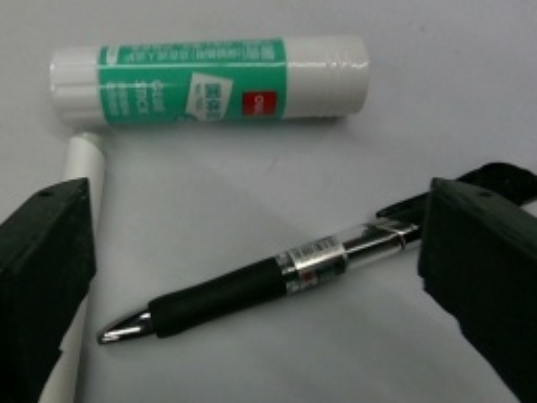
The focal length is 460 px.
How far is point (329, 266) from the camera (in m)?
0.129
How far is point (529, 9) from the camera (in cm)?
17.7
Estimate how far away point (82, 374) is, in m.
0.127
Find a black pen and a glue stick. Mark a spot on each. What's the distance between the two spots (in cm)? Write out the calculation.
Black pen: at (314, 262), depth: about 12.9 cm
Glue stick: at (283, 78), depth: about 13.7 cm
Difference across the image: about 5.4 cm
Depth difference = 13.7 - 12.9 = 0.8 cm
Straight-line distance = sqrt(difference across the image^2 + depth difference^2) = sqrt(5.4^2 + 0.8^2) = 5.5 cm
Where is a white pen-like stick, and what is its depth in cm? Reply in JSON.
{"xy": [86, 161], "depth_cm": 14.0}
